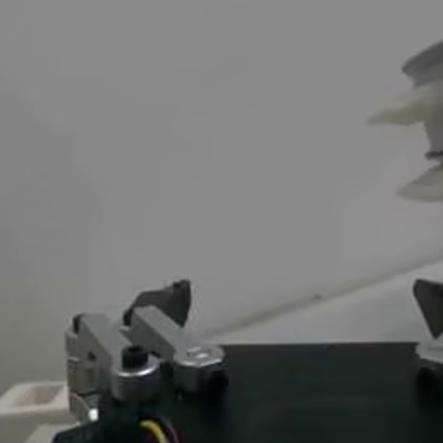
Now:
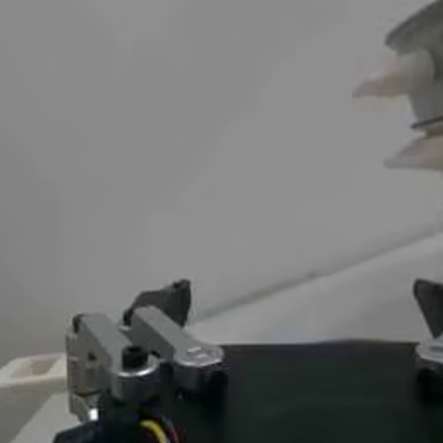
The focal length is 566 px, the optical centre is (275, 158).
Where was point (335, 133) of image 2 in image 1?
[344, 155]
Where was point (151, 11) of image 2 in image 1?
[163, 28]
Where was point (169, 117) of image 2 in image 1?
[177, 135]
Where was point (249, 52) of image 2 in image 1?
[260, 72]
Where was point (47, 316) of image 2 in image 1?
[47, 333]
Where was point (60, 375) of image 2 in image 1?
[66, 406]
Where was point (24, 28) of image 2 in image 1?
[35, 42]
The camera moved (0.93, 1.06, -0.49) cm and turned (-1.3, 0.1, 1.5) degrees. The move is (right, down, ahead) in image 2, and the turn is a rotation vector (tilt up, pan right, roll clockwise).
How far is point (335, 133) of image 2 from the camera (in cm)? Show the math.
Same point in image 1: (344, 155)
Lens distortion: small
With the camera's turn undone = (344, 155) rotated by (1.3, -0.1, -1.5) degrees = (343, 140)
Shift in x = 343 - 335 = 8 px, too small to triangulate
Estimated depth ~ 72.4 cm
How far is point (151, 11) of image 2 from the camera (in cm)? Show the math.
Same point in image 1: (163, 28)
Lens distortion: small
With the camera's turn undone = (163, 28) rotated by (1.3, -0.1, -1.5) degrees = (158, 17)
Shift in x = 158 - 151 = 7 px, too small to triangulate
Estimated depth ~ 70.7 cm
